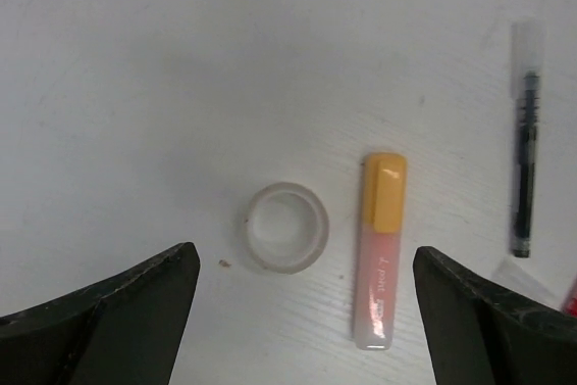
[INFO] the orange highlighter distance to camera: 0.23 m
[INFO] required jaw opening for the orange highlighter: 0.02 m
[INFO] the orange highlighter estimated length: 0.12 m
